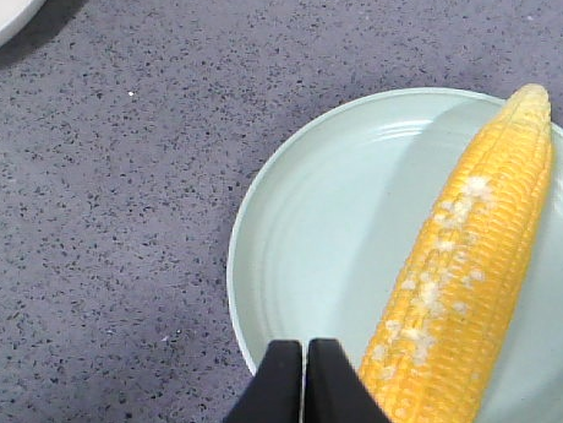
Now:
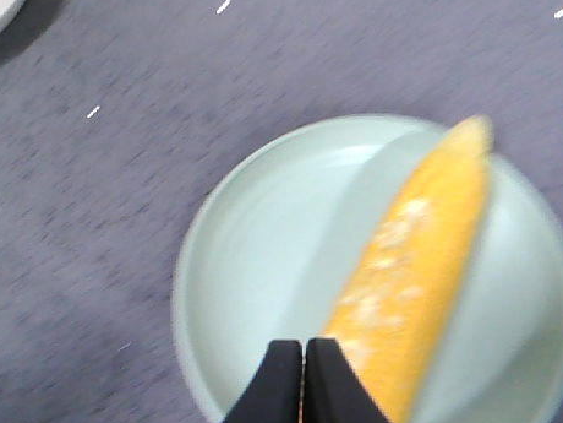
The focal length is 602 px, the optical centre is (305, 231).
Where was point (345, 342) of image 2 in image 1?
[404, 331]
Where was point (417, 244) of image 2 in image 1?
[479, 224]
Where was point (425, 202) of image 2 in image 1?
[484, 180]
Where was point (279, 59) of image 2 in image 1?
[320, 30]
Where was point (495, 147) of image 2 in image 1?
[553, 118]
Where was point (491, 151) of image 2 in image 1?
[551, 121]
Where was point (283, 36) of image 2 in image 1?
[323, 5]
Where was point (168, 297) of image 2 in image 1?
[218, 281]
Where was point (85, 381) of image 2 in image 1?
[138, 370]
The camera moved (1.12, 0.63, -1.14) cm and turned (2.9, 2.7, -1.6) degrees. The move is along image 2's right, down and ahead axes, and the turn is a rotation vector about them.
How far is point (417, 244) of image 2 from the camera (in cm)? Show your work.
In image 1: (479, 224)
Lens distortion: small
With the camera's turn undone = (479, 224) rotated by (-2.9, -2.7, 1.6) degrees = (448, 259)
Disparity in x = 448 − 417 = 31 px
Pixels from centre = 448 − 305 = 143 px
Depth = (focal length × move right − pixels from centre × move ahead) ÷ disparity = (602 × 1.12 − 143 × (-1.14)) ÷ 31 = (674.24 − (-163.02)) ÷ 31 = 837.26 ÷ 31 = 27.0 cm
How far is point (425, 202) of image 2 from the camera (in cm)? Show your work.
In image 1: (484, 180)
Lens distortion: small
With the camera's turn undone = (484, 180) rotated by (-2.9, -2.7, 1.6) degrees = (454, 216)
Disparity in x = 454 − 425 = 29 px
Pixels from centre = 454 − 305 = 149 px
Depth = (focal length × move right − pixels from centre × move ahead) ÷ disparity = (602 × 1.12 − 149 × (-1.14)) ÷ 29 = (674.24 − (-169.86)) ÷ 29 = 844.1 ÷ 29 = 29.1 cm
